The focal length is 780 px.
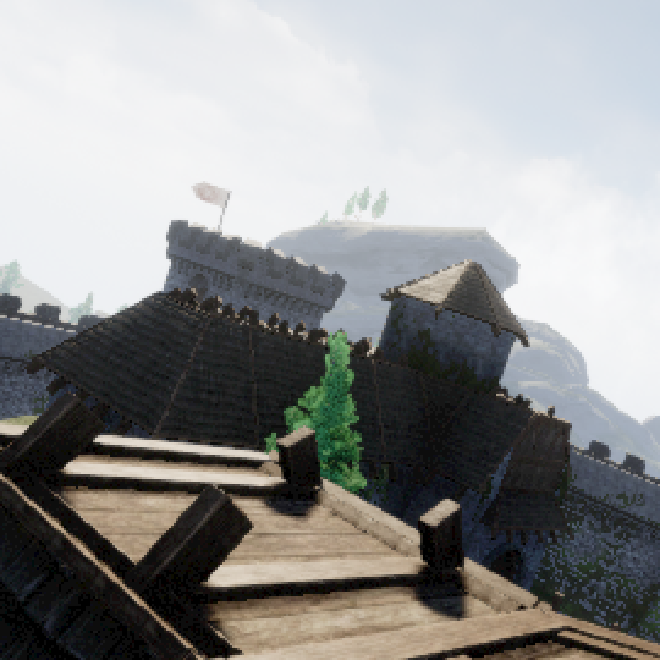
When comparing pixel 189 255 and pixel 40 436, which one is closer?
pixel 40 436

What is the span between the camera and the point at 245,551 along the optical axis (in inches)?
184

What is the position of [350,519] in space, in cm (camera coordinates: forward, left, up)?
(603, -18, -149)

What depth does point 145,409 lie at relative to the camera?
838 inches

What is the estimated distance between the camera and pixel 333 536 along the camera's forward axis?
217 inches

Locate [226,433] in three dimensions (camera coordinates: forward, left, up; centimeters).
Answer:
(2216, 283, -298)

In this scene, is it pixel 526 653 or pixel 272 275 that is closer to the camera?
pixel 526 653

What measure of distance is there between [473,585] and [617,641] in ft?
3.29

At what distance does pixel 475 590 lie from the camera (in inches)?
204

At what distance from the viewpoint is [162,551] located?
3690 millimetres

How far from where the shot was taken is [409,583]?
4948 millimetres

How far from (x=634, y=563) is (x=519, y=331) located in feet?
90.4

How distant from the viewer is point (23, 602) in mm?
3690

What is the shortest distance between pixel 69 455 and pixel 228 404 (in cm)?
1778

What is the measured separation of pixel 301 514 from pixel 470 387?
2607 cm

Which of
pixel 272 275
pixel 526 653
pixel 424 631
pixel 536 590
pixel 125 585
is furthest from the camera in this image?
pixel 272 275

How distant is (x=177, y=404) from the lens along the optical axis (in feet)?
69.5

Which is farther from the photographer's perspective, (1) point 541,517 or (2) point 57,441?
(1) point 541,517

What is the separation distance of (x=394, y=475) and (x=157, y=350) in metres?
9.69

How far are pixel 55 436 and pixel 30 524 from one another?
0.89 meters

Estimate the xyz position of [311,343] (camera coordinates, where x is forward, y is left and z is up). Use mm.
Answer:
(26110, 506, -518)

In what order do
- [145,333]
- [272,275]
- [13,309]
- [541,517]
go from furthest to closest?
[272,275] > [13,309] > [541,517] > [145,333]

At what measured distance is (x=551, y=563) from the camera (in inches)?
2158
